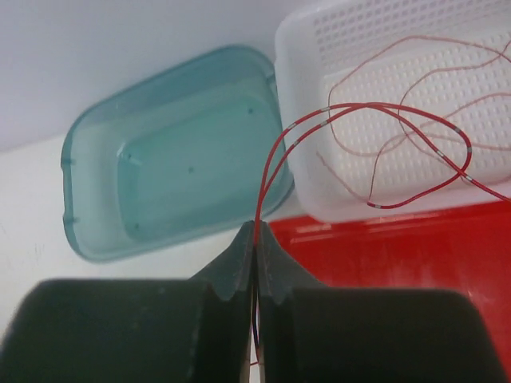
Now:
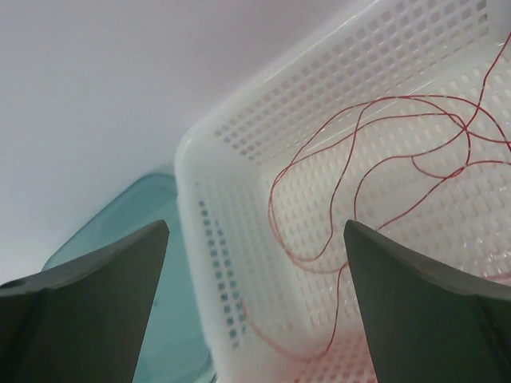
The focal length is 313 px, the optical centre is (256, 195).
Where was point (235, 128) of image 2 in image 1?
[330, 23]
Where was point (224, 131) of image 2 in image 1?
[322, 22]
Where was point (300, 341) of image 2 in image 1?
[337, 197]
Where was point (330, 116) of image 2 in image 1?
[395, 41]
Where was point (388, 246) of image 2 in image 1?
on the gripper
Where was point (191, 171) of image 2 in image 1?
[287, 47]
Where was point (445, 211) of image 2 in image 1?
[461, 124]
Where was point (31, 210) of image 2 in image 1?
[111, 44]
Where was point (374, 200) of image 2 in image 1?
[412, 110]
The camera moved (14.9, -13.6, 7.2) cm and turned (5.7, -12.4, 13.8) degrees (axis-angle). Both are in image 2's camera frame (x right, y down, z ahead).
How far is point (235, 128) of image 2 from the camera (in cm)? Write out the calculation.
Match in image 1: (330, 23)
Lens distortion: small
With the camera's turn undone = (330, 23) rotated by (-5.7, 12.4, -13.8) degrees = (358, 32)
Shift in x = 358 − 235 = 123 px
Pixels from centre = 358 − 256 = 102 px
Depth = (focal length × move right − pixels from centre × move ahead) / shift = (313 × 14.9 − 102 × 7.2) / 123 = (4663.7 − 734.4) / 123 = 3929.3 / 123 = 31.9 cm
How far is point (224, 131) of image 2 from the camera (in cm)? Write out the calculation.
Match in image 1: (322, 22)
Lens distortion: small
With the camera's turn undone = (322, 22) rotated by (-5.7, 12.4, -13.8) degrees = (350, 34)
Shift in x = 350 − 224 = 126 px
Pixels from centre = 350 − 256 = 94 px
Depth = (focal length × move right − pixels from centre × move ahead) / shift = (313 × 14.9 − 94 × 7.2) / 126 = (4663.7 − 676.8) / 126 = 3986.9 / 126 = 31.6 cm
